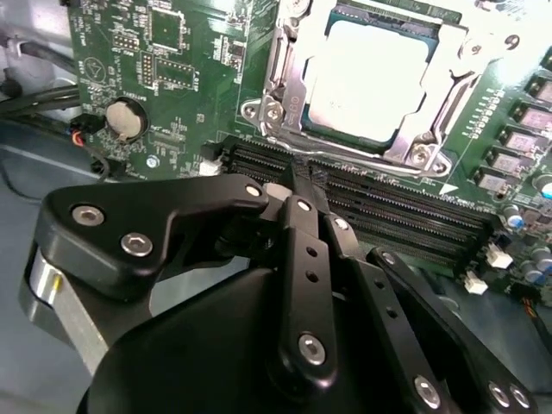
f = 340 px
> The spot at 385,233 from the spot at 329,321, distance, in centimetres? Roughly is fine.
roughly 12 cm
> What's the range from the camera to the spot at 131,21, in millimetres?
156 mm.
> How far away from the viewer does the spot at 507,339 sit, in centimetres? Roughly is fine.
About 17 cm from the camera.
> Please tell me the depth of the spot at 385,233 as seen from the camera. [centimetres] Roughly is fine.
About 19 cm.
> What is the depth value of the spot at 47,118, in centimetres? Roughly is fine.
Around 22 cm.
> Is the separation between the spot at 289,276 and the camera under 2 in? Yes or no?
No.
